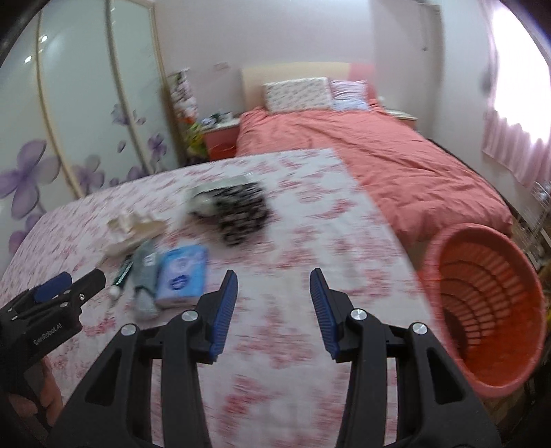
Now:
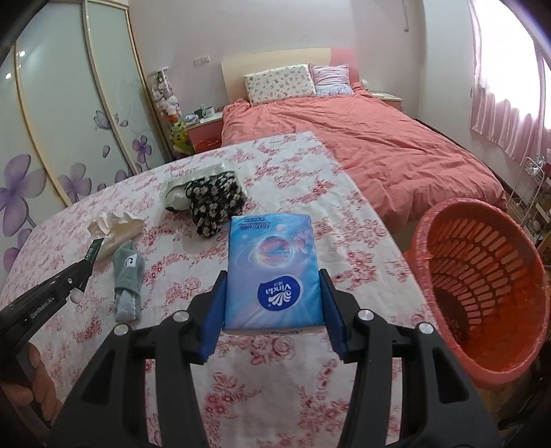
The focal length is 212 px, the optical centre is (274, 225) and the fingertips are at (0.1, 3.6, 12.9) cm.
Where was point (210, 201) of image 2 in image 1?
[237, 211]
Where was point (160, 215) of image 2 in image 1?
[182, 218]
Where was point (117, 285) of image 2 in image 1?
[136, 284]
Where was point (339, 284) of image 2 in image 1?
[355, 297]
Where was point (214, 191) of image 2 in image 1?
[242, 201]
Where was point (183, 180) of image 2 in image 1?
[209, 187]
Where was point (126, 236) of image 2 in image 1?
[147, 235]
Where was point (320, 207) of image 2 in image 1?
[340, 225]
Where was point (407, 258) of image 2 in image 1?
[418, 278]
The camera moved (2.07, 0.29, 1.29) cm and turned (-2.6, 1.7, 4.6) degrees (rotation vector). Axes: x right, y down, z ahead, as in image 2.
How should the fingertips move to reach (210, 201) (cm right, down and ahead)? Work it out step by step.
Same point in image 1: (237, 211)
Lens distortion: too large to triangulate
Depth by eye ≈ 23.2 cm
Right of the camera ≈ -7.3 cm
Down from the camera ≈ -2.7 cm
Offset = (right, down, depth) - fingertips = (-7.3, -2.7, 23.2) - (0.1, 3.6, 12.9) = (-7.4, -6.3, 10.3) cm
Would the fingertips close on that exact spot? no
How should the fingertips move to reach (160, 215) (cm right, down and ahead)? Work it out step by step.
Same point in image 1: (182, 218)
Lens distortion: too large to triangulate
Depth by eye ≈ 29.7 cm
Right of the camera ≈ -17.7 cm
Down from the camera ≈ -1.6 cm
Offset = (right, down, depth) - fingertips = (-17.7, -1.6, 29.7) - (0.1, 3.6, 12.9) = (-17.8, -5.2, 16.8) cm
Would the fingertips close on that exact spot? no
